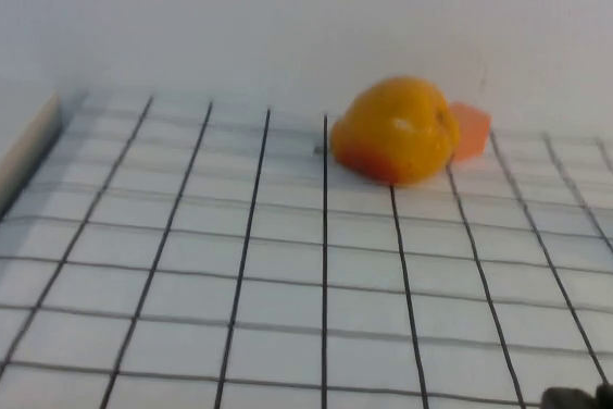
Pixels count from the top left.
1. is the fruit seen at [396, 136] thinner than 4 centimetres across
(yes/no)
No.
2. Please tell me the depth of the fruit seen at [396, 136] as seen from the camera.
44 centimetres from the camera.
